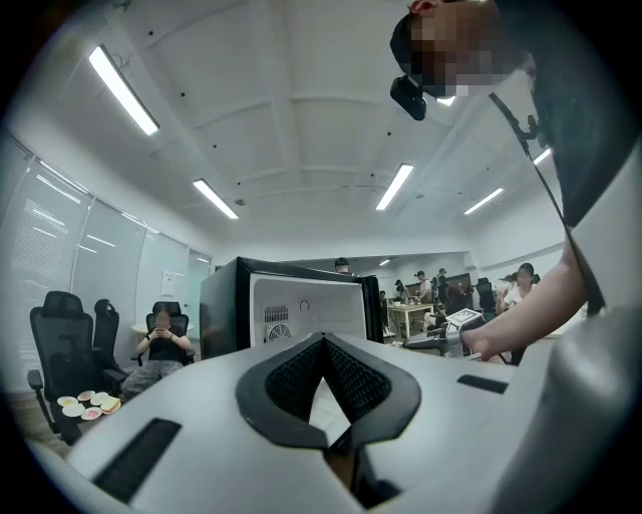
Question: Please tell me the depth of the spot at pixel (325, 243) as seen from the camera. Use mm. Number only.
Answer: 3890

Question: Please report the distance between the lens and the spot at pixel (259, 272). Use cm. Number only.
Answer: 22.6

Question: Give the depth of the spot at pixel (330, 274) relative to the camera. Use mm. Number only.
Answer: 373

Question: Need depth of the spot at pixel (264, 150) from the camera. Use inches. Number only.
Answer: 93.6

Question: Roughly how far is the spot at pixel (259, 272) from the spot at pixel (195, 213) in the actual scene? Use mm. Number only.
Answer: 4318

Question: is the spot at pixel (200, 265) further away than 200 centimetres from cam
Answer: yes

